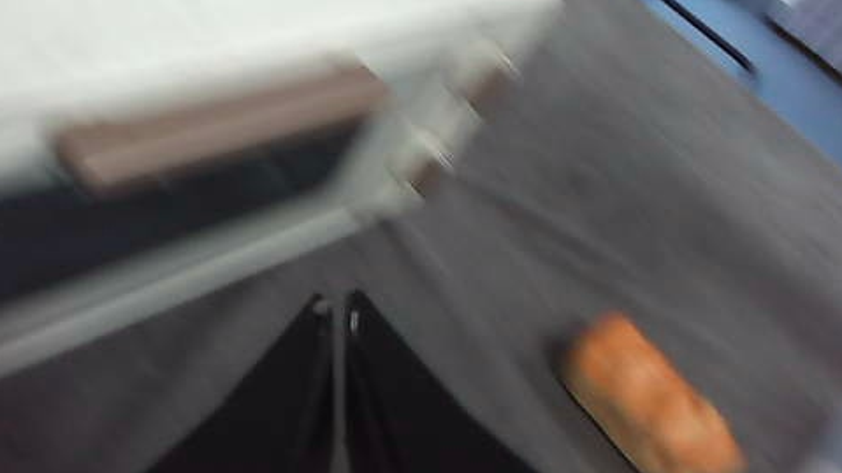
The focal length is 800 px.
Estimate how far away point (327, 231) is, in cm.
49.2
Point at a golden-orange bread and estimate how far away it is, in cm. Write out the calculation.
Location: (647, 405)
Edge pixels: (616, 446), (686, 380)
Span in pixels = √((686 - 616)² + (446 - 380)²) = 96 px
Physical span ≈ 5.8 cm
Depth = focal length · physical span / span in pixels = 800 · 5.8 / 96 = 48.3 cm
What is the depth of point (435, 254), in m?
0.550
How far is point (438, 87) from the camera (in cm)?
42.6
